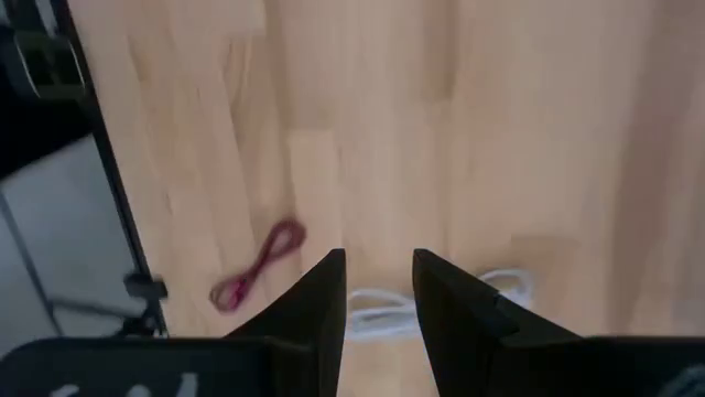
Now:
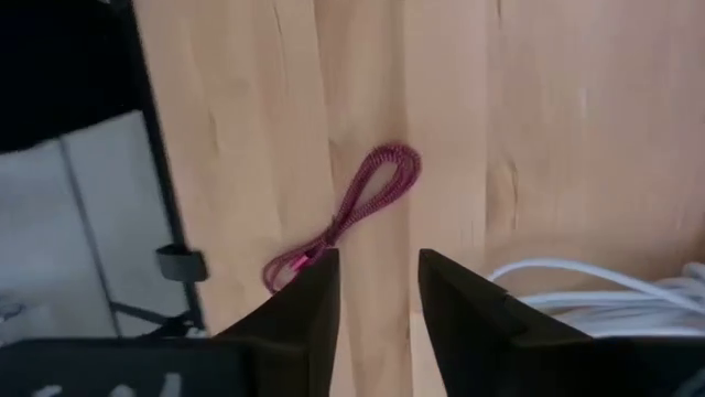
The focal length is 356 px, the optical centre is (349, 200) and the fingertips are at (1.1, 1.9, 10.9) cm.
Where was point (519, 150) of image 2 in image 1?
[359, 228]
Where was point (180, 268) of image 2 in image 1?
[145, 291]
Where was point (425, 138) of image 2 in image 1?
[307, 218]
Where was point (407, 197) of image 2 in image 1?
[299, 251]
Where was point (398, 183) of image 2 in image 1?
[293, 243]
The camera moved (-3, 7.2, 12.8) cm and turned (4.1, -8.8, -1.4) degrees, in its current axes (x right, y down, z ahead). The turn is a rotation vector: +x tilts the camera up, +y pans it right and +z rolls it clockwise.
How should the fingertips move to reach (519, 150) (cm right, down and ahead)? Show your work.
In image 1: (359, 228)
Lens distortion: small
Corrected for the turn = (359, 228) rotated by (-4.1, 8.8, 1.4) degrees = (414, 255)
Shift in x = 414 − 519 = -105 px
Pixels from centre = 414 − 349 = 65 px
Depth = (focal length × move right − pixels from centre × move ahead) / shift = (356 × (-3) − 65 × 12.8) / (-105) = (-1068 − 832) / (-105) = -1900 / (-105) = 18.1 cm
Right of the camera = (x − centre x) × depth / focal length = (519 − 349) × 18.1 / 356 = 8.6 cm
Down from the camera = (y − centre y) × depth / focal length = (150 − 200) × 18.1 / 356 = -2.5 cm
From the fingertips = (right, down, depth) − fingertips = (8.6, -2.5, 18.1) − (1.1, 1.9, 10.9) = (7.5, -4.4, 7.2) cm
Between the fingers? no
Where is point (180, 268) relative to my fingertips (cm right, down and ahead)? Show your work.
In image 1: (145, 291)
Lens distortion: small
Corrected for the turn = (145, 291) rotated by (-4.1, 8.8, 1.4) degrees = (207, 307)
Shift in y = 307 − 268 = 39 px
Pixels from centre = 307 − 200 = 107 px
Depth = (focal length × move down − pixels from centre × move ahead) / shift = (356 × 7.2 − 107 × 12.8) / 39 = (2563.2 − 1369.6) / 39 = 1193.6 / 39 = 30.6 cm
Right of the camera = (x − centre x) × depth / focal length = (180 − 349) × 30.6 / 356 = -14.5 cm
Down from the camera = (y − centre y) × depth / focal length = (268 − 200) × 30.6 / 356 = 5.8 cm
From the fingertips = (right, down, depth) − fingertips = (-14.5, 5.8, 30.6) − (1.1, 1.9, 10.9) = (-15.6, 3.9, 19.7) cm
Between the fingers? no
